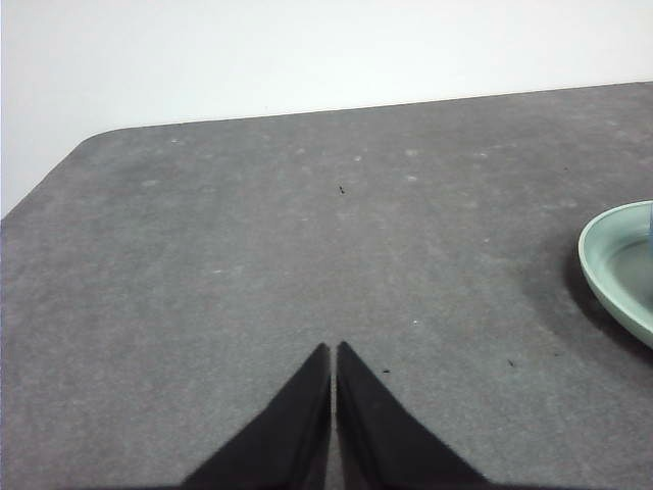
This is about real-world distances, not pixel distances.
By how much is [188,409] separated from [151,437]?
0.02m

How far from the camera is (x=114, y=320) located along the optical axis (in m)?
0.32

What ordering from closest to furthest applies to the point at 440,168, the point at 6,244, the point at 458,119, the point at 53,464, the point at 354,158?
the point at 53,464
the point at 6,244
the point at 440,168
the point at 354,158
the point at 458,119

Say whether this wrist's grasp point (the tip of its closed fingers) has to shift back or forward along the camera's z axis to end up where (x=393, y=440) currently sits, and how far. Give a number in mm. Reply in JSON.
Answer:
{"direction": "back", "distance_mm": 46}

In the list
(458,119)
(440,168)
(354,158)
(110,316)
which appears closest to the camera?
(110,316)

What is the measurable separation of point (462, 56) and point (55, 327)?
61.4 cm

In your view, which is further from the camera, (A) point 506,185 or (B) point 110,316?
(A) point 506,185

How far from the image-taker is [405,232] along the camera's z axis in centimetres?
39.7

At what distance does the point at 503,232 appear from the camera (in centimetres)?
38.9

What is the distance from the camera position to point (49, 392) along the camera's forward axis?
26.9cm

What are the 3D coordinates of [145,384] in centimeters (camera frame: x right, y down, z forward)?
(-11.0, 8.1, 27.1)

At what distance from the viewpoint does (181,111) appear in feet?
2.19

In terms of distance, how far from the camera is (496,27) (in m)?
0.66

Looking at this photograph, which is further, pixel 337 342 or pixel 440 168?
pixel 440 168

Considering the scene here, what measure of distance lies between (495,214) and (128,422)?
1.067 feet

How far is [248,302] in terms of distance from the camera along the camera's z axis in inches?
12.91

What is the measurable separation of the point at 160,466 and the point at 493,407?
171mm

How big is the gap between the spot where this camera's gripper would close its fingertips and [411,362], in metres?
0.16

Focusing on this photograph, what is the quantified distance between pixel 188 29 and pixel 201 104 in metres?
0.10

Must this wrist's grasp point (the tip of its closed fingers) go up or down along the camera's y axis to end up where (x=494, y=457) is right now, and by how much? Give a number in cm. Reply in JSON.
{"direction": "down", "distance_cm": 7.1}

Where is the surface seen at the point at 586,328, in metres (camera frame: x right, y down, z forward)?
(0.156, 0.051, 0.289)

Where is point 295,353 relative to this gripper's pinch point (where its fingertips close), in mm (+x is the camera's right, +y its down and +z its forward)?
(-25, 37, 161)

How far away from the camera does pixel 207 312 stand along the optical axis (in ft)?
1.05

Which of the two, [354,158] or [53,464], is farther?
[354,158]

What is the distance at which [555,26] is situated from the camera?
667 mm

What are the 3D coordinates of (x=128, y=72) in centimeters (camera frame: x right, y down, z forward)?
(-28.0, -23.5, 63.4)

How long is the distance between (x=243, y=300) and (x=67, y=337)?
116 millimetres
